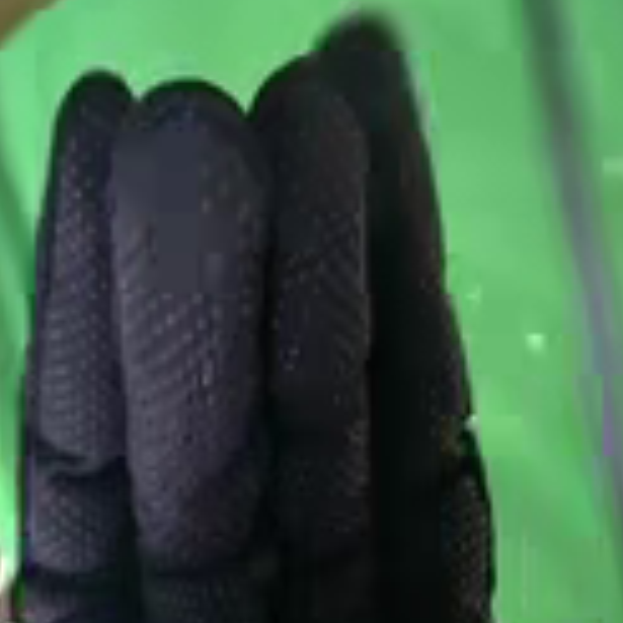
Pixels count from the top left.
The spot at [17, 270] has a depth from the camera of 1191 millimeters.
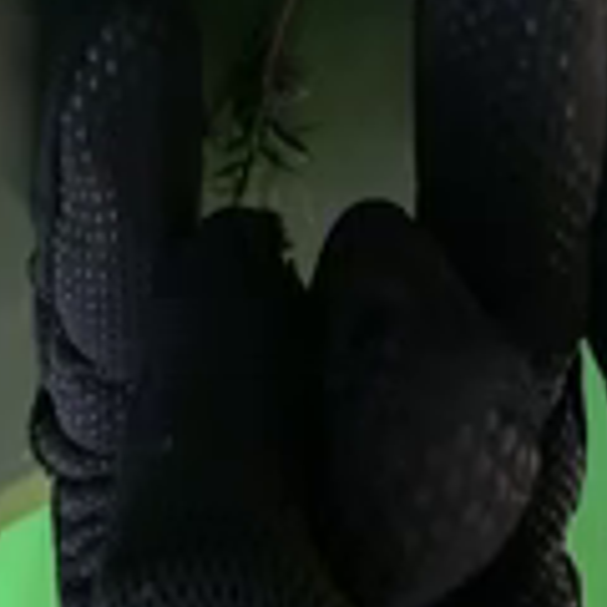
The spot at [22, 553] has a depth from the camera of 1171 millimeters.
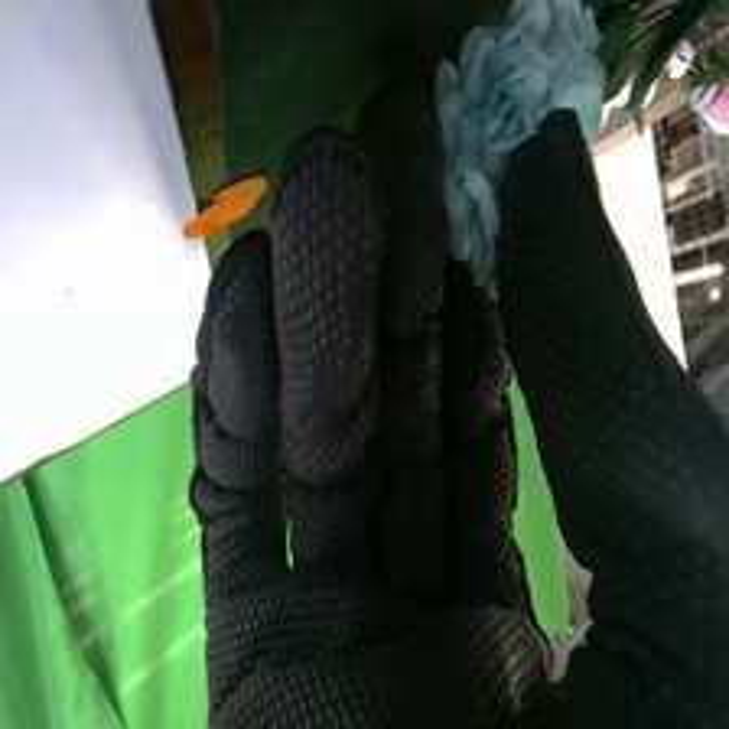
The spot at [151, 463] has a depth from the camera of 1092 millimeters.
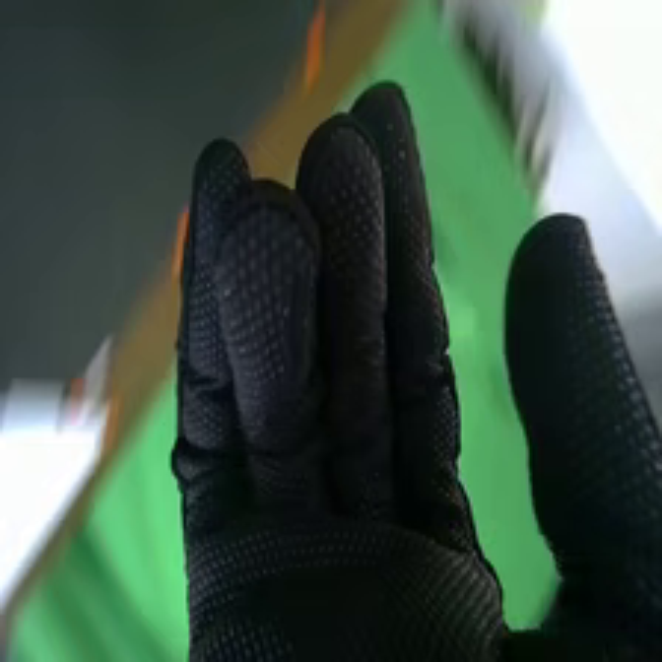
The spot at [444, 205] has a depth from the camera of 1276 millimeters.
